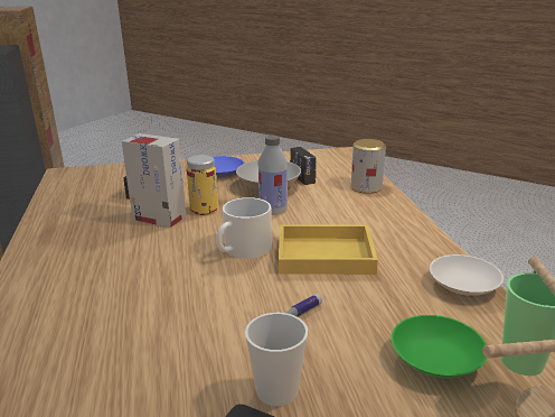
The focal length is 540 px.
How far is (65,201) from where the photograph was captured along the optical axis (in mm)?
1216

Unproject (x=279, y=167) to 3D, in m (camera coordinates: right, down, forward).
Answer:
(0.004, -0.083, 1.098)

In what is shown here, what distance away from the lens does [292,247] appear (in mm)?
1005

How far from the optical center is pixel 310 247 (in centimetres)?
100.4

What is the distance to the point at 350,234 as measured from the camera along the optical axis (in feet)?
3.379

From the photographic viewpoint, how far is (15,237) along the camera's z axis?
106.1 cm

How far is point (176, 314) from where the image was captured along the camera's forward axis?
822mm

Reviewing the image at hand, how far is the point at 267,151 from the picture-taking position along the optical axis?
1.096 m

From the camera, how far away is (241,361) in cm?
72.2

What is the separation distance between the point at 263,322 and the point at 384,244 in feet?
1.385

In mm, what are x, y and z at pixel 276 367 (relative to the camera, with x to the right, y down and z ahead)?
(0, 182, 612)

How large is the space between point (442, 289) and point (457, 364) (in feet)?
0.619

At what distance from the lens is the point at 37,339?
773 mm

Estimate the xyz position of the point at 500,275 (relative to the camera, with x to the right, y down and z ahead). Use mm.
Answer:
(366, 109, 867)
